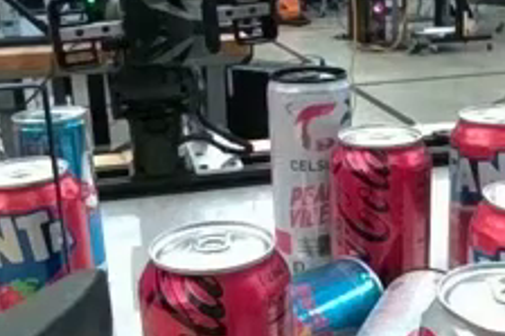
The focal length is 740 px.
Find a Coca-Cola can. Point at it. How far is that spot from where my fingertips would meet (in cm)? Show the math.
Where the fingertips would meet: at (347, 314), depth ≈ 10.9 cm
Coca-Cola can: at (382, 158), depth ≈ 42.7 cm
Ahead = object depth − fingertip depth = 42.7 − 10.9 = 31.8 cm
Right of the fingertips ≈ 5.1 cm
Down from the fingertips ≈ -3.6 cm
Distance = √(ahead² + right² + down²) = √(31.8² + 5.1² + (-3.6)²) = 32.4 cm
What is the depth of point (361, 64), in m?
5.102
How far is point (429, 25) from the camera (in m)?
5.374
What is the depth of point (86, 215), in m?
0.436
